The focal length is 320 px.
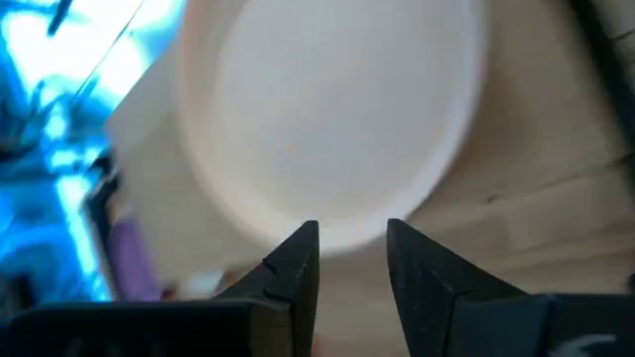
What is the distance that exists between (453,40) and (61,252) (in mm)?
3744

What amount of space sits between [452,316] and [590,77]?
0.264 meters

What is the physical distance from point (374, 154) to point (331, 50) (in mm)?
67

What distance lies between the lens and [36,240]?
9.209 ft

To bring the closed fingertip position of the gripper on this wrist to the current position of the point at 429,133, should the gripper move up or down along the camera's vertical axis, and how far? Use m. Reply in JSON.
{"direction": "up", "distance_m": 0.042}

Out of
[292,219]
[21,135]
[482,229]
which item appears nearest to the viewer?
[292,219]

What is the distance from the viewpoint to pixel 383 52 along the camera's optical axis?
17.1 cm

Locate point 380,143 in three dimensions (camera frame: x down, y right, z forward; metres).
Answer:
(-0.020, 0.031, 0.179)

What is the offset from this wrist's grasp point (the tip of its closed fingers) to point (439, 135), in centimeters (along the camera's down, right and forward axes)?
(-4.0, 4.6, 4.9)

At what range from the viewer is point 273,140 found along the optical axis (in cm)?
22.0

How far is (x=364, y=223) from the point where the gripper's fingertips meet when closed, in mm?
78

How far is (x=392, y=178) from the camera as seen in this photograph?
0.581 ft

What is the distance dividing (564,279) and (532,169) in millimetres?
95

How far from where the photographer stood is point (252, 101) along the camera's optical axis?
0.222 metres

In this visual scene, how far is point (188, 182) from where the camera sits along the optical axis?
0.288 meters

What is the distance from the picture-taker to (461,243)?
0.306 metres

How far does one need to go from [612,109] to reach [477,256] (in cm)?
15.5

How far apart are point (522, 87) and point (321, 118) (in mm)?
178

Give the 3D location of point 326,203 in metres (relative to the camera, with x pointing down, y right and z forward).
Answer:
(0.015, 0.002, 0.204)

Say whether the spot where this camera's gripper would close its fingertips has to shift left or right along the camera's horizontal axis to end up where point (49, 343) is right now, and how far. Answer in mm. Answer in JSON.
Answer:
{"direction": "left", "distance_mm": 42}

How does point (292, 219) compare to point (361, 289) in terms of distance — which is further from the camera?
point (361, 289)

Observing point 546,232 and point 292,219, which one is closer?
point 292,219

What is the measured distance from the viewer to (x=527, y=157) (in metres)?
0.265

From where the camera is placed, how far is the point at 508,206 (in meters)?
0.279

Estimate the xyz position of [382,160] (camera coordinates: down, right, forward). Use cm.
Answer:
(-1.1, 3.3, 17.9)

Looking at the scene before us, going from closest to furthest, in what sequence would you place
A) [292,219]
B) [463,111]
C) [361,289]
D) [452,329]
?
[452,329] → [463,111] → [292,219] → [361,289]
